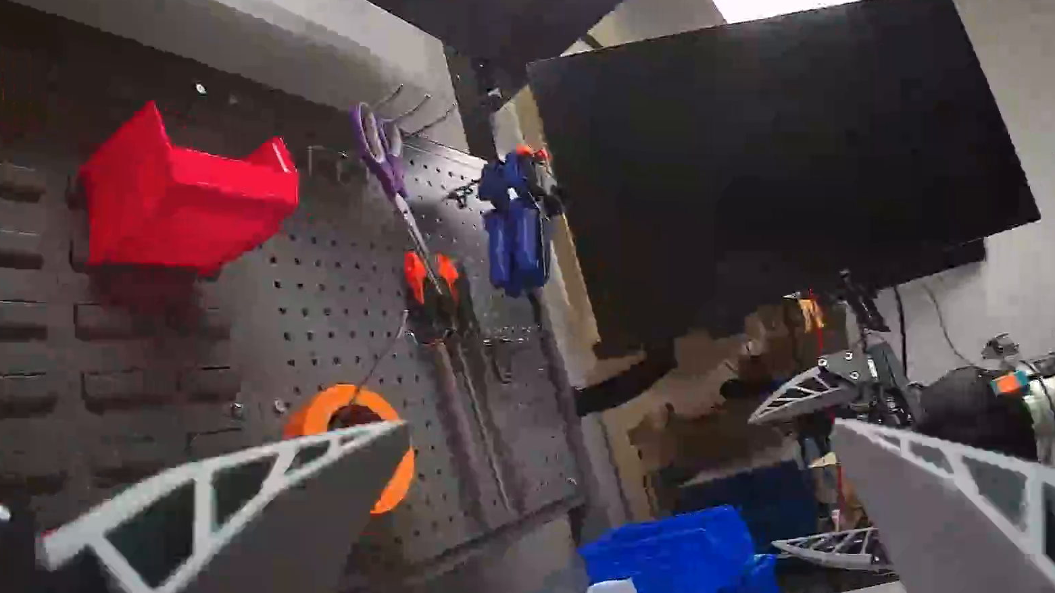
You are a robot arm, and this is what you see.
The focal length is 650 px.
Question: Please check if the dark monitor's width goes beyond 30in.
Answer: Nope.

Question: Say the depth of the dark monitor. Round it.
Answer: 31in.

